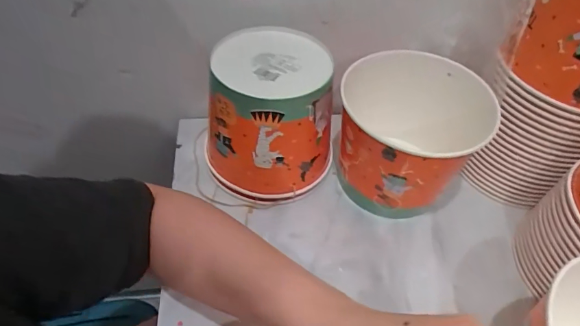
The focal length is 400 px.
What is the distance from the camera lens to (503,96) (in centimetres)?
42.0

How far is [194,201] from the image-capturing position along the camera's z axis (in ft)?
1.206

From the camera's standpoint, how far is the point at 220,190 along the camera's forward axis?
50.0 centimetres

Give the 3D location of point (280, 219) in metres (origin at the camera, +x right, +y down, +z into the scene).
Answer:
(-0.012, 0.067, 0.474)

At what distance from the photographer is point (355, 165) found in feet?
1.454

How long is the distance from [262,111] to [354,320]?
22.9 centimetres

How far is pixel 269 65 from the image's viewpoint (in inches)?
17.29

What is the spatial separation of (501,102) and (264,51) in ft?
0.860

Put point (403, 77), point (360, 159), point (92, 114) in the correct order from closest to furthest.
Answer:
point (360, 159) < point (403, 77) < point (92, 114)

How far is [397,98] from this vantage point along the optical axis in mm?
494

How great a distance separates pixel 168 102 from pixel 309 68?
23.6 cm

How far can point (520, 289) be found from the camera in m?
0.421

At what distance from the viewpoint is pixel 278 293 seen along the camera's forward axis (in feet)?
0.864

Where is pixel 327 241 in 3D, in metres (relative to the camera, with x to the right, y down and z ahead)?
(0.043, 0.090, 0.458)

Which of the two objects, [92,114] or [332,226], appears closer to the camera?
[332,226]

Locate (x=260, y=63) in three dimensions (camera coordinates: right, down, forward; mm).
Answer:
(-32, -110, 442)

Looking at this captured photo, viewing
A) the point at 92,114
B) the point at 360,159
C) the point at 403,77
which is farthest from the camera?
the point at 92,114

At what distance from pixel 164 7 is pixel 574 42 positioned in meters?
0.435

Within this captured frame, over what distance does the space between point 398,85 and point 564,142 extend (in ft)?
0.604

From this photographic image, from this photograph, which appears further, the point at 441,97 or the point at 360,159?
the point at 441,97

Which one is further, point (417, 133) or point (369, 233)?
point (417, 133)

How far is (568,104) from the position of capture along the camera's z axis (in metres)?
0.391

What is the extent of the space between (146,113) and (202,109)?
0.080 meters
